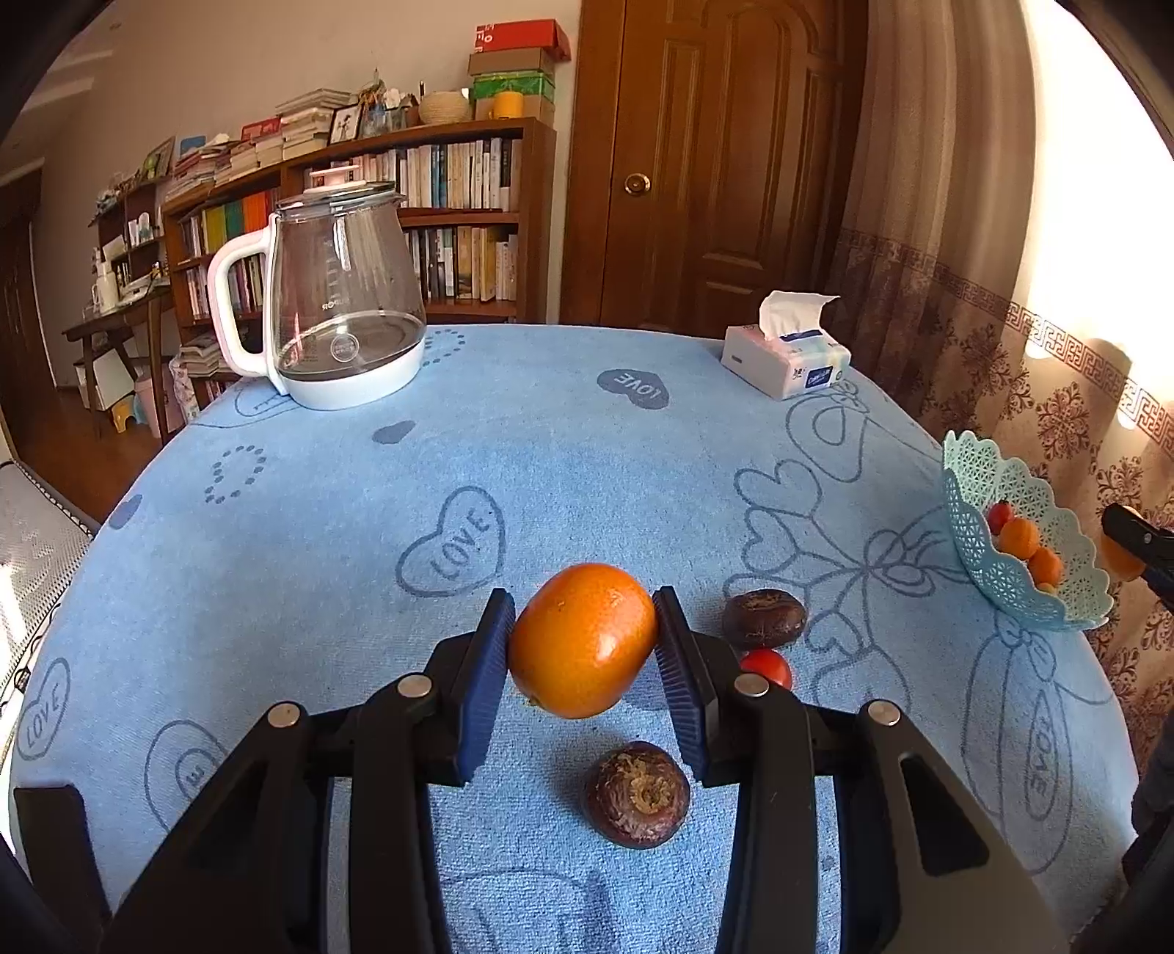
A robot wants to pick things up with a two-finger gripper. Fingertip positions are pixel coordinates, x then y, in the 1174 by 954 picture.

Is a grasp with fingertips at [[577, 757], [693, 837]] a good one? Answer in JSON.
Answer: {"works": true}

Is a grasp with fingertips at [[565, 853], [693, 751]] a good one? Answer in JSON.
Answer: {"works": true}

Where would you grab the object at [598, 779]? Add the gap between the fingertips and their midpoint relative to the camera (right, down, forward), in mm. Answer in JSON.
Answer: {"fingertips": [[575, 749], [692, 849]], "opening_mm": 62, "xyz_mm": [19, 119, 138]}

